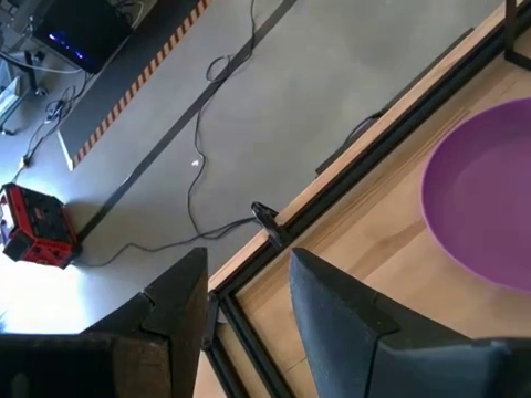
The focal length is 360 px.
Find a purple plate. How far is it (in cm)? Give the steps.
Position in the image: (497, 184)
Edge pixels: (496, 106), (496, 283)
Size in the image = 283 - 106 = 177 px
Actual size ≈ 18.3 cm
Depth = focal length × actual size / size in the image = 360 × 18.3 / 177 = 37.2 cm
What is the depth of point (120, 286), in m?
1.932
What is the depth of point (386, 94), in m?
1.380
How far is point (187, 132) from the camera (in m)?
1.969
